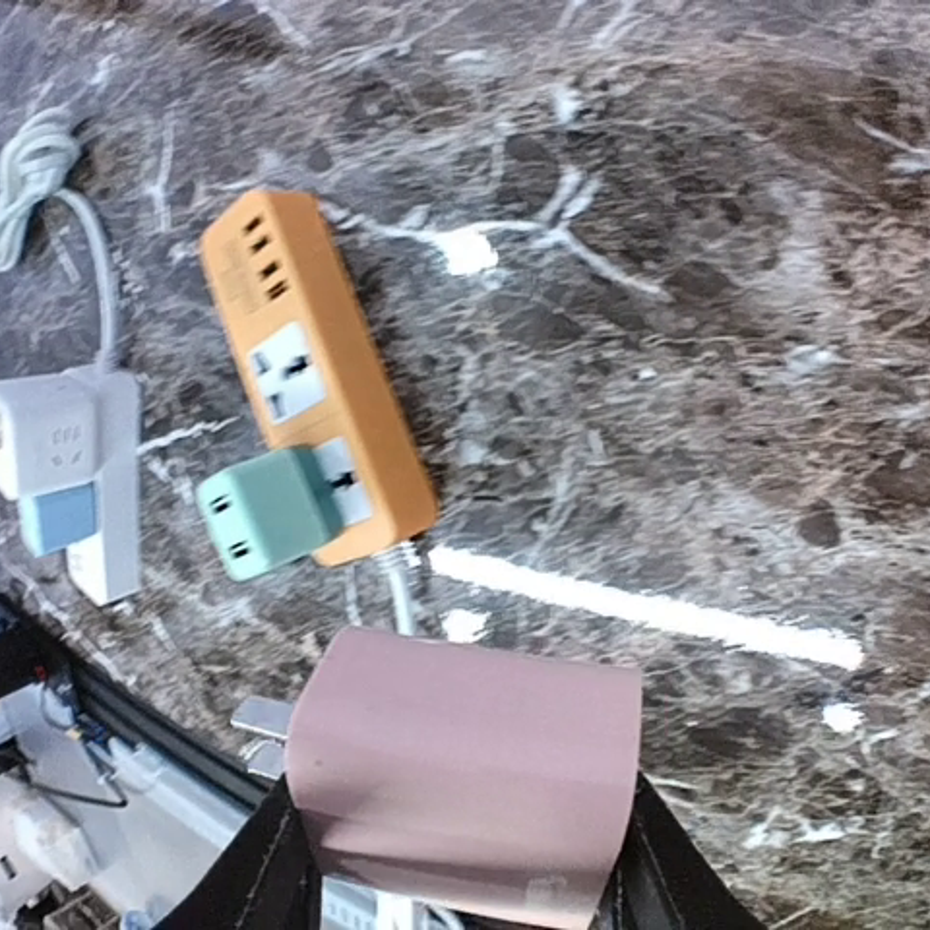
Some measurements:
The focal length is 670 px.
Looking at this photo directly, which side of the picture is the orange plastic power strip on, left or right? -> left
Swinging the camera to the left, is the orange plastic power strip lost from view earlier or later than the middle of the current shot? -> later
